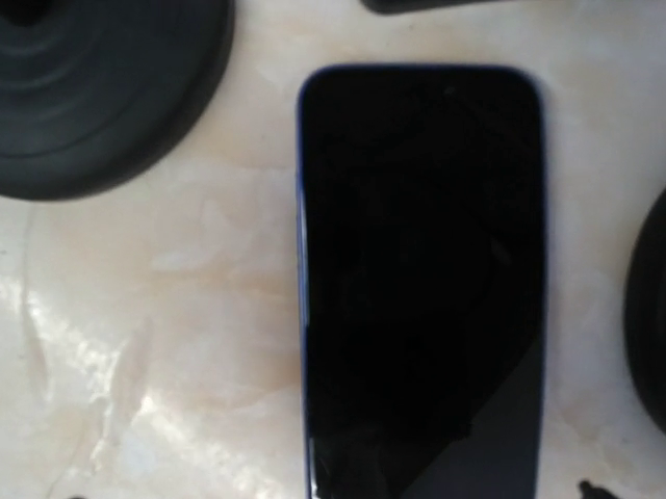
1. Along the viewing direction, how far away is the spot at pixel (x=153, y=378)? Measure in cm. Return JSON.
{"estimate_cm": 15.5}
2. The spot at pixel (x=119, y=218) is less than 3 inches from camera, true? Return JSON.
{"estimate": false}
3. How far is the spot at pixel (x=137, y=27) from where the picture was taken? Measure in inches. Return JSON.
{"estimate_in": 5.4}
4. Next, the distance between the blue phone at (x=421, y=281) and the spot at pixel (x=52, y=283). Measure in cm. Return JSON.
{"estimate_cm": 11.2}
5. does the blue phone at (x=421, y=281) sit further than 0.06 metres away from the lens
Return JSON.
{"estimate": true}
